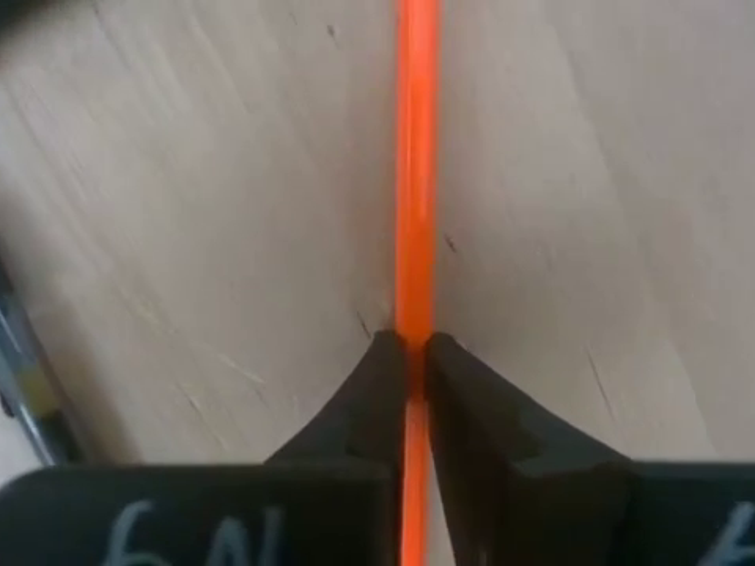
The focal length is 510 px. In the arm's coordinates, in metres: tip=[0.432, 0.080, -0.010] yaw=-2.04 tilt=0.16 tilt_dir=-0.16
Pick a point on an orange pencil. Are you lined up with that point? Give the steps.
Orange pencil: at (416, 158)
Spot straight below the gripper: (413, 370)
Error right in the picture ≈ -0.001 m
Error up in the picture ≈ 0.044 m
Picture right, in the arm's axes = (cos(yaw), sin(yaw)) = (cos(-2.04), sin(-2.04)) = (-0.452, -0.892)
Picture up, in the arm's axes = (-sin(yaw), cos(yaw)) = (0.892, -0.452)
Move = error right * picture right + error up * picture up = -0.001 * (-0.452, -0.892) + 0.044 * (0.892, -0.452) = (0.040, -0.019) m
Target = tip + move = (0.432, 0.080) + (0.040, -0.019) = (0.472, 0.061) m
Length of the move = sqrt(0.040^2 + (-0.019)^2) = 0.044 m
Lined up (within 0.02 m)? 0.044 >= 0.02, so no
